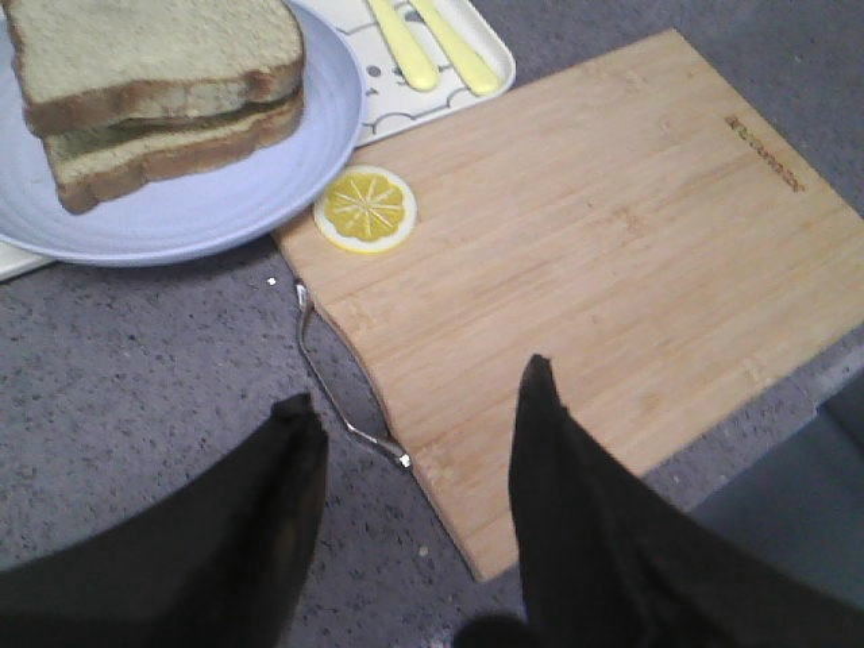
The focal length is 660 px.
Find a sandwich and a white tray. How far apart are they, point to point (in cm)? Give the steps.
Sandwich: at (149, 91), depth: about 31.5 cm
White tray: at (397, 108), depth: about 42.6 cm
Gap across the image: about 11.4 cm
Depth gap = 42.6 - 31.5 = 11.1 cm
Total distance = sqrt(gap across the image^2 + depth gap^2) = sqrt(11.4^2 + 11.1^2) = 15.9 cm
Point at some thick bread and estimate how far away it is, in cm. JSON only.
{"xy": [97, 61], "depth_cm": 31.5}
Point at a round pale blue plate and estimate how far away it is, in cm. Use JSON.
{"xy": [199, 215], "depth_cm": 34.8}
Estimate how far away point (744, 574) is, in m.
0.070
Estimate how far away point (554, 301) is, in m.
0.360
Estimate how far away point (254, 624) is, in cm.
8.3
